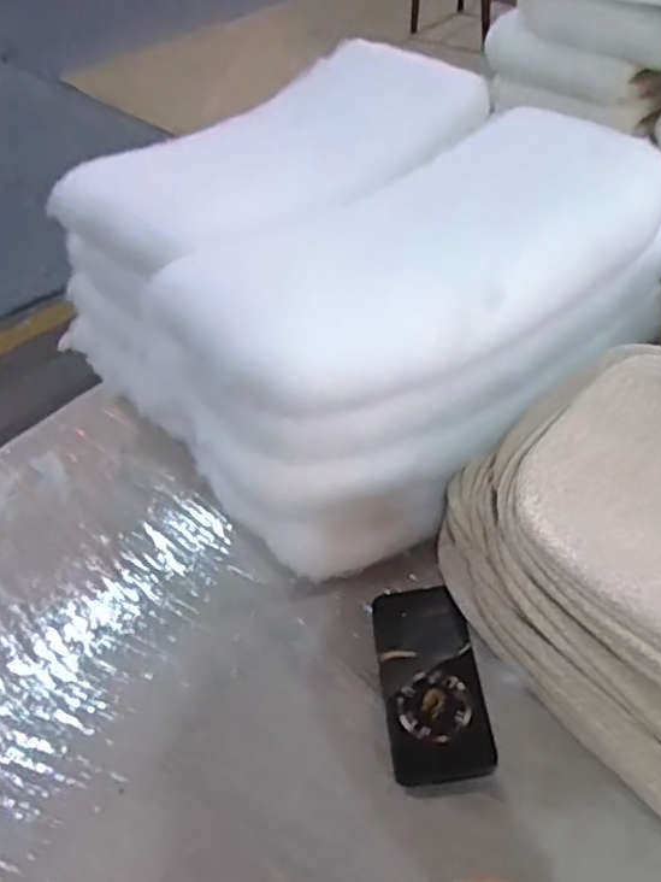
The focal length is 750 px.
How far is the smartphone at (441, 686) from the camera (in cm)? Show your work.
Edges: (418, 589), (448, 783)
Physical size parallel to the image plane ≈ 16.3 cm
Size in the image = √((448 - 418)² + (783 - 589)²) = 196 px
Distance from the camera = focal length · physical size / size in the image = 750 · 16.3 / 196 = 62.4 cm
